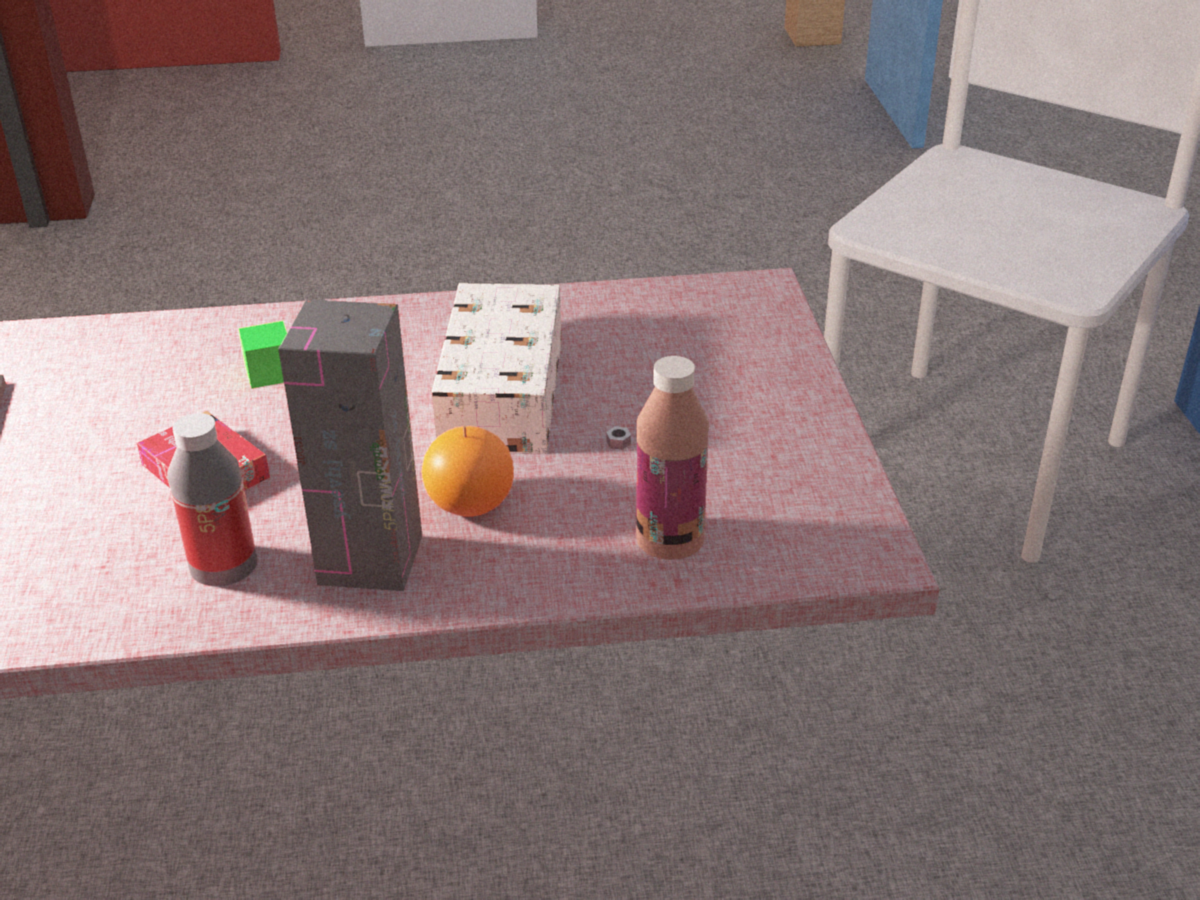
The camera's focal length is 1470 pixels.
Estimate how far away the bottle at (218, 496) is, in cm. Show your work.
Real size ~ 5.2 cm
Edges: (174, 507), (244, 491)
Size in pixels = sqrt((244 - 174)**2 + (507 - 491)**2) = 72 px
Depth = focal length * real size / size in pixels = 1470 * 5.2 / 72 = 106.2 cm
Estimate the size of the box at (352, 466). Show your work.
Real size ~ 22.7 cm
Edges: (335, 301), (366, 588)
Size in pixels = sqrt((366 - 335)**2 + (588 - 301)**2) = 289 px
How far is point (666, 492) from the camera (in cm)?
111.8
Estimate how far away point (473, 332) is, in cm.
131.6
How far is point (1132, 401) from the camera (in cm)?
251.0
